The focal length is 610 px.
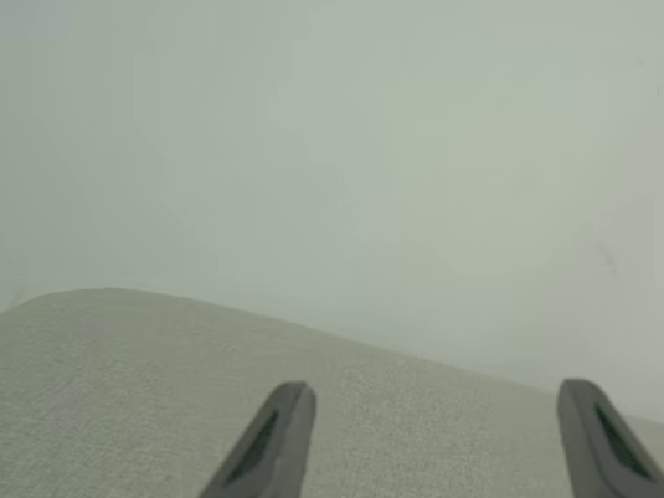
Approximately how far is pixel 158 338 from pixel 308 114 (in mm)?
287

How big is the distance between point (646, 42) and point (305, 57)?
31.0cm

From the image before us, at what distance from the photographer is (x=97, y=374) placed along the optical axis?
360 mm

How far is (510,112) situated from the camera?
570mm

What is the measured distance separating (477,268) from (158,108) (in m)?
0.353

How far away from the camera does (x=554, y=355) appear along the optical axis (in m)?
0.627

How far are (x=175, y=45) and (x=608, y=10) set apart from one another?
1.311 ft

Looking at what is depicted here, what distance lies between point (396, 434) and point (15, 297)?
0.561 m

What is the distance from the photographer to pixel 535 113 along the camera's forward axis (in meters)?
0.565

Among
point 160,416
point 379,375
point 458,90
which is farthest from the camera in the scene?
point 458,90

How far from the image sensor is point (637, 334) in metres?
0.603

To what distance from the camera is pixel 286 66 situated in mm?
604

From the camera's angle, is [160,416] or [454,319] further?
[454,319]

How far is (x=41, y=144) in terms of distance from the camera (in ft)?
2.229

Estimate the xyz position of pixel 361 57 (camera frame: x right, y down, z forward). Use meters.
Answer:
(0.029, -0.176, 0.587)

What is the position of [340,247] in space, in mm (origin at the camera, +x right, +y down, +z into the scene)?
(10, 0, 640)

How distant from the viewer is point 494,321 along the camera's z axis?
627 millimetres

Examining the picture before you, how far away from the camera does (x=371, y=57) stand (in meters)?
0.585

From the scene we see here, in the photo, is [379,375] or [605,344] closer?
[379,375]

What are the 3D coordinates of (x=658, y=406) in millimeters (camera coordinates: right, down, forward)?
(357, 173, 618)

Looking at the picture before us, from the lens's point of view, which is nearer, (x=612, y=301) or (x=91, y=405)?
(x=91, y=405)

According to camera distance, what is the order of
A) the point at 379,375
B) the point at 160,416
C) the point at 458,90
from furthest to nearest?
the point at 458,90 > the point at 379,375 > the point at 160,416

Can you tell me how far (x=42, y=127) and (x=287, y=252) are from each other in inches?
10.85
